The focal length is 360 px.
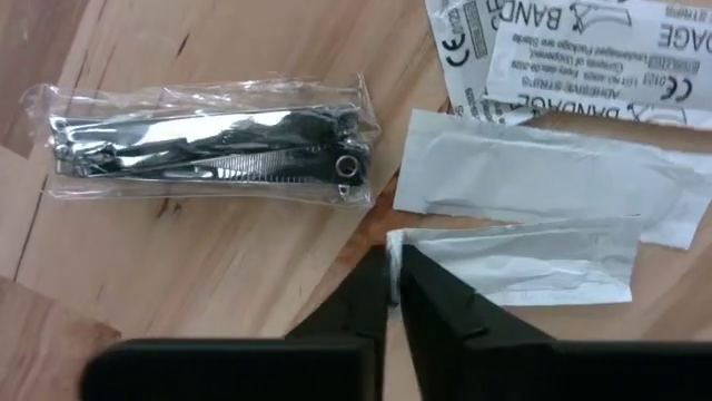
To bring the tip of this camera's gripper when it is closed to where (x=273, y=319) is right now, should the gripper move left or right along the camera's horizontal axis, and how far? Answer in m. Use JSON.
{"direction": "left", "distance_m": 0.031}

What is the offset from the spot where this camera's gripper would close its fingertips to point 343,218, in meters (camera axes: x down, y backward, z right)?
(-0.016, 0.031, -0.013)

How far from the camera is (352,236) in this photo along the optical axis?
0.080 m

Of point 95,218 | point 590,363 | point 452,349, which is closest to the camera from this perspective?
point 590,363

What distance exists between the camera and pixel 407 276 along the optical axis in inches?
3.32

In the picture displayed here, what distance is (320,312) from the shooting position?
0.066 m

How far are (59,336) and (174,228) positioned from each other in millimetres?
51

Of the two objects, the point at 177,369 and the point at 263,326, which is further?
the point at 263,326

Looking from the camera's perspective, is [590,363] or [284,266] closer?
[590,363]

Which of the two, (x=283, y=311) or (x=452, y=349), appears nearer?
(x=452, y=349)

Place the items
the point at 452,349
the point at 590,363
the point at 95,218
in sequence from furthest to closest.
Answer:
the point at 95,218
the point at 452,349
the point at 590,363

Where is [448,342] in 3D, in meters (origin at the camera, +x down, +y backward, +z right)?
(0.024, -0.061, 0.015)

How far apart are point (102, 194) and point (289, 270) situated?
0.146 feet

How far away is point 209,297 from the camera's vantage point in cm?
8.8

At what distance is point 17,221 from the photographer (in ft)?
0.270

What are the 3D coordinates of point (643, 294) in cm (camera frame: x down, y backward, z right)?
(2.1, -8.2, 6.6)

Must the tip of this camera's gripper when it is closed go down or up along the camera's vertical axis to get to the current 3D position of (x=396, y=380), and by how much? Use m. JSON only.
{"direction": "down", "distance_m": 0.028}

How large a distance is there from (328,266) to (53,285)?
0.070 meters

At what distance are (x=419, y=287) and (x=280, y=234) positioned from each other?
1.28 inches

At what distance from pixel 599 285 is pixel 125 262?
11.2 centimetres

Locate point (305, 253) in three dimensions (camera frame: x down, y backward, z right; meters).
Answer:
(0.011, -0.081, -0.012)

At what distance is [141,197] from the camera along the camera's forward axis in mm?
79

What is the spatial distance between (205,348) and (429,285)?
52mm

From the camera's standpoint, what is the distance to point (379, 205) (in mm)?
78

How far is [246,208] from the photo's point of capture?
7.8 centimetres

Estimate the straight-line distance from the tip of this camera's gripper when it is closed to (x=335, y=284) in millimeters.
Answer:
30

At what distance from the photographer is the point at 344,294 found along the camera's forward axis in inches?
2.89
